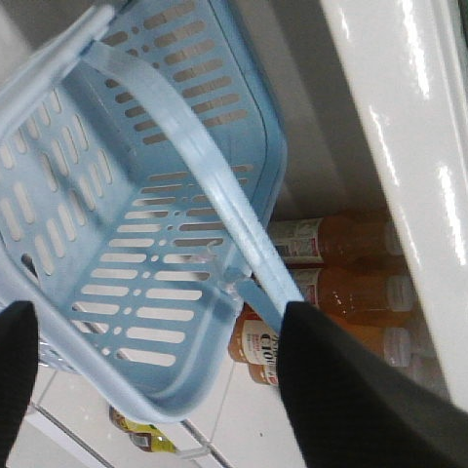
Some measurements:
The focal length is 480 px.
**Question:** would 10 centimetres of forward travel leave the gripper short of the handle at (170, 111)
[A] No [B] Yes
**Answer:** A

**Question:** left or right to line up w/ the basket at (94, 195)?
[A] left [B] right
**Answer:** A

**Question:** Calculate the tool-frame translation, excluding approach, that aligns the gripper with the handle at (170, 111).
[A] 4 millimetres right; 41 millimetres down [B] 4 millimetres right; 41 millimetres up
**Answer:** B

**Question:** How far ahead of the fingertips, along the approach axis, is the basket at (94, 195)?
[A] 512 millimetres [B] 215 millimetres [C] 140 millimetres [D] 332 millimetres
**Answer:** D

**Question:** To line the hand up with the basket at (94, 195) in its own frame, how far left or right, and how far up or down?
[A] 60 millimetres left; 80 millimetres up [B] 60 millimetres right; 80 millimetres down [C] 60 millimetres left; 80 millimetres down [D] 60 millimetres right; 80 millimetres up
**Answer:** C

